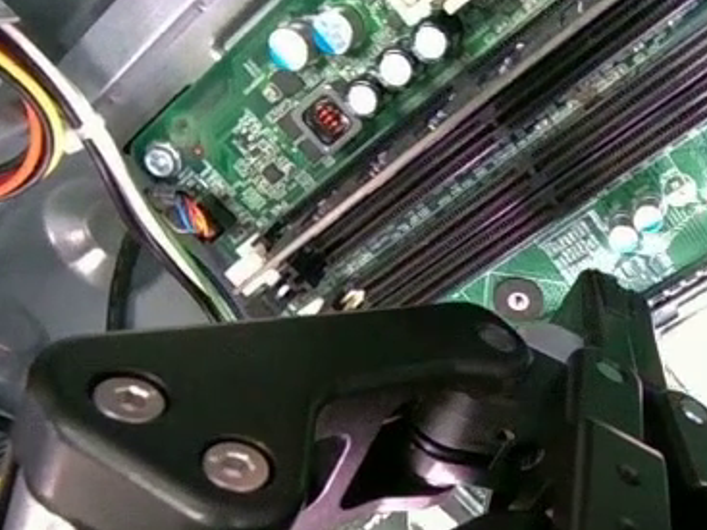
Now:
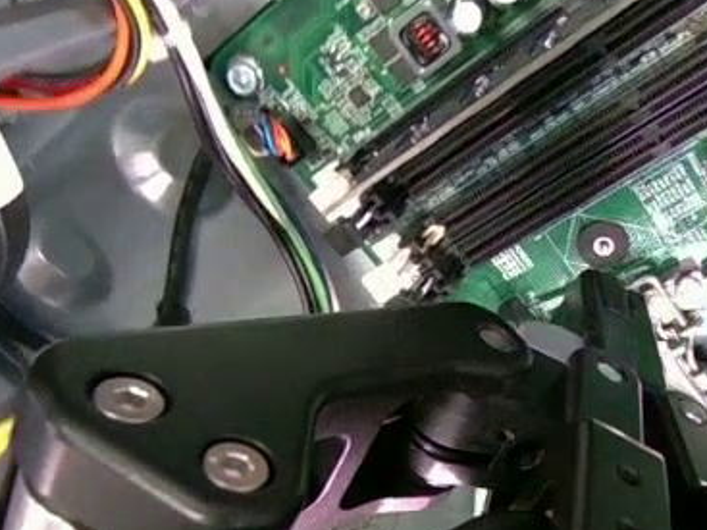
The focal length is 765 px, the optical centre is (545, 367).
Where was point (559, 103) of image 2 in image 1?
[462, 170]
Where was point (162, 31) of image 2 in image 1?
[76, 125]
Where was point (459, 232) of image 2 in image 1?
[378, 295]
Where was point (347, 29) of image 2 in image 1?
[256, 112]
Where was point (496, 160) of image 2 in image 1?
[408, 226]
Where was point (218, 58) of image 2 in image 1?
[136, 143]
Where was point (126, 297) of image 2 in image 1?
hidden
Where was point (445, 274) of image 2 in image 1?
hidden
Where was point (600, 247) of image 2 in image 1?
[515, 302]
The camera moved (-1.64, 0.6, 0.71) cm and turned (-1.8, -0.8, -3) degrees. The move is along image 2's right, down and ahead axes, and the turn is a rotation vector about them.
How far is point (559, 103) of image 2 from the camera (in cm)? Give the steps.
Match in image 1: (462, 170)
Lens distortion: small
With the camera's turn undone = (462, 170) rotated by (1.8, 0.8, 3) degrees = (483, 141)
Shift in x = 483 − 559 = -76 px
Pixels from centre = 483 − 545 = -62 px
Depth = (focal length × move right − pixels from centre × move ahead) / shift = (765 × (-1.64) − (-62) × 0.71) / (-76) = (-1254.6 − (-44.02)) / (-76) = -1210.58 / (-76) = 15.9 cm
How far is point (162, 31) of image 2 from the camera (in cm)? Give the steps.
Match in image 1: (76, 125)
Lens distortion: small
With the camera's turn undone = (76, 125) rotated by (1.8, 0.8, 3) degrees = (99, 76)
Shift in x = 99 − 162 = -63 px
Pixels from centre = 99 − 545 = -446 px
Depth = (focal length × move right − pixels from centre × move ahead) / shift = (765 × (-1.64) − (-446) × 0.71) / (-63) = (-1254.6 − (-316.66)) / (-63) = -937.94 / (-63) = 14.9 cm
